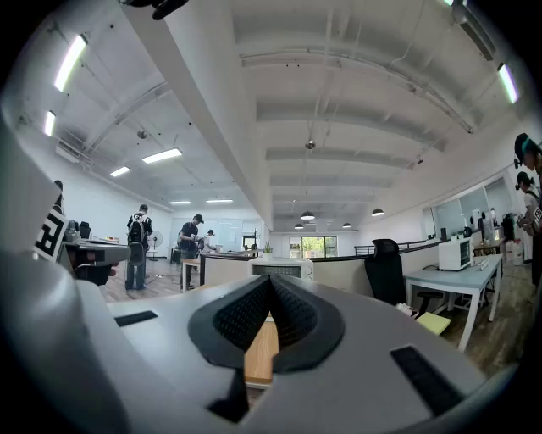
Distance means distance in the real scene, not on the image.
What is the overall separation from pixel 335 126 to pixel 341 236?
4.628 metres

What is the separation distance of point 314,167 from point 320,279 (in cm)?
351.8

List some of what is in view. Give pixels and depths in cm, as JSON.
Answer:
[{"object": "oven", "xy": [279, 269], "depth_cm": 78.2}]

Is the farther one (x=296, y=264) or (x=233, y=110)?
(x=233, y=110)

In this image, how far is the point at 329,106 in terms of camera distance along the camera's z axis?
1898mm

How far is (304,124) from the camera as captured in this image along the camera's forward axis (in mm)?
2358

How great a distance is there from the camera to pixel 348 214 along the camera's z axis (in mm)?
5757

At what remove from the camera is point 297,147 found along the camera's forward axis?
3.123 meters

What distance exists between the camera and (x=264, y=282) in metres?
0.095

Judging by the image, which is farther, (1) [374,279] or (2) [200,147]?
(2) [200,147]

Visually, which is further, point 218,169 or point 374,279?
point 218,169

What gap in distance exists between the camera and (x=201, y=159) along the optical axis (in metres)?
3.341

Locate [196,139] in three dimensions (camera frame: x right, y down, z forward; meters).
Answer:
(-1.818, -1.804, 2.625)

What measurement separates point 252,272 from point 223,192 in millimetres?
4848

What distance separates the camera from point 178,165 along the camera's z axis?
344.8 centimetres

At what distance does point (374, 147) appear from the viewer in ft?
8.959

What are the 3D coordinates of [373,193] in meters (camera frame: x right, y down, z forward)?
(4.420, -0.857, 4.709)

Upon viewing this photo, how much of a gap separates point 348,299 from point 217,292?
8.0cm
